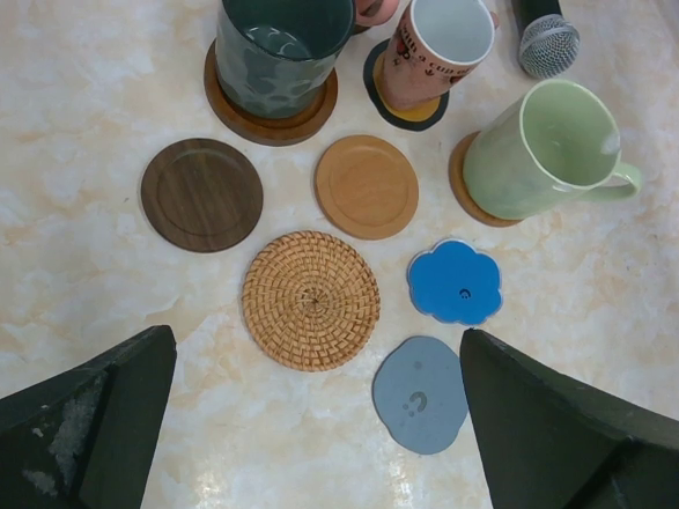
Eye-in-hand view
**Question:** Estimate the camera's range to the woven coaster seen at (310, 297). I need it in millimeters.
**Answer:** 382 millimeters

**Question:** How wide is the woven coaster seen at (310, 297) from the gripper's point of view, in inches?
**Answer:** 4.2 inches

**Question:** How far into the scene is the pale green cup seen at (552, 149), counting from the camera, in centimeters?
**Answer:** 41.7 centimeters

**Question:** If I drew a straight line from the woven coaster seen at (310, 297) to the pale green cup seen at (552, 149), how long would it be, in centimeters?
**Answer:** 24.0 centimeters

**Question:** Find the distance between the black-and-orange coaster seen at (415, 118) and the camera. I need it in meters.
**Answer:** 0.442 meters

